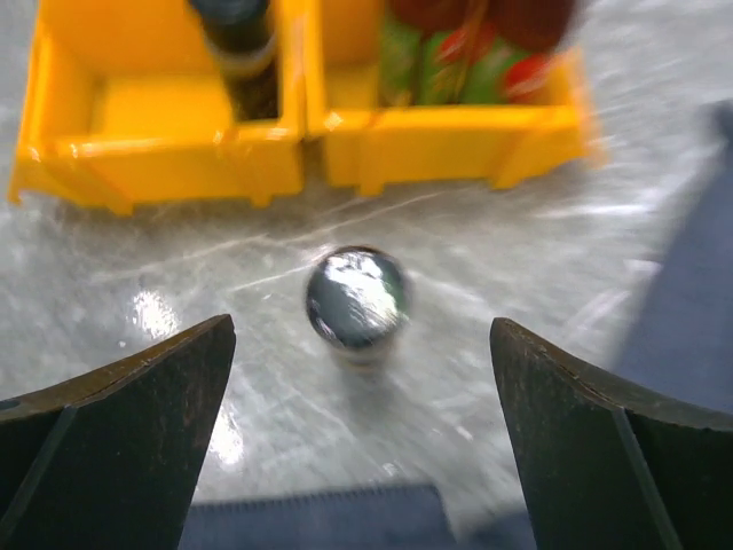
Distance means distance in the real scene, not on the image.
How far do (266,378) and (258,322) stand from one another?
1.34 inches

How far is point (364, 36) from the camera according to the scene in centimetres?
30.4

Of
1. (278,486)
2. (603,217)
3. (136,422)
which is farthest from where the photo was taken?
(603,217)

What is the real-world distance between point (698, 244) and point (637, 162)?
0.072m

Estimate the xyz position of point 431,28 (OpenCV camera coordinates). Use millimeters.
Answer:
(29, -127, 232)

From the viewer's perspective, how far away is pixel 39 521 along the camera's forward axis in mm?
69

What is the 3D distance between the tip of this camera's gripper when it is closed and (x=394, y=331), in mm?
24

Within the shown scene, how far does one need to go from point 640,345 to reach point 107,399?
0.274 metres

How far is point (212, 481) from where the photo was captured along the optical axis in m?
0.246

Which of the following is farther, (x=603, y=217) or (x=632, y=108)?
(x=632, y=108)

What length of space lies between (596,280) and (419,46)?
17.8cm

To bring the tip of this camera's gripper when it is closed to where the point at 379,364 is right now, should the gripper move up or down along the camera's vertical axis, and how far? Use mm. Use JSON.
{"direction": "down", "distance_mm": 36}

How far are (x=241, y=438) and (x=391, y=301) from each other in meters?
0.144

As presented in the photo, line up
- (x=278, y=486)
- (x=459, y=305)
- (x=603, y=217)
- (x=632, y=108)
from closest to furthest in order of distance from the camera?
(x=278, y=486), (x=459, y=305), (x=603, y=217), (x=632, y=108)

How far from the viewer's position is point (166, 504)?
0.343 ft

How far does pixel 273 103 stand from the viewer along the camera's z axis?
270 mm

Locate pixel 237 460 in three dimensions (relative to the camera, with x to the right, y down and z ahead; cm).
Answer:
(-7.6, 10.4, 25.0)

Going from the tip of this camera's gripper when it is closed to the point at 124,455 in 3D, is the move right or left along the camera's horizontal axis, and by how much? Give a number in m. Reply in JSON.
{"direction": "left", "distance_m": 0.044}

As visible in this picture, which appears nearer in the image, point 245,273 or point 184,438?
point 184,438

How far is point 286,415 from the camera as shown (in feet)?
0.844

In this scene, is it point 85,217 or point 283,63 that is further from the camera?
point 85,217

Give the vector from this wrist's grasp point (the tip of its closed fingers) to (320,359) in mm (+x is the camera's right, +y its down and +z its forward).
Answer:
(-27, 33, 118)

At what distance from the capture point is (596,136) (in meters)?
0.318

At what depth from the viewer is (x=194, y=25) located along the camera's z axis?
283 millimetres

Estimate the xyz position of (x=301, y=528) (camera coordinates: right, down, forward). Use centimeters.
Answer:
(-3.8, 13.4, 23.4)

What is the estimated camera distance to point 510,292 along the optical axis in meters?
0.282

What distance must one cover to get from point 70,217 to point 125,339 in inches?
3.69
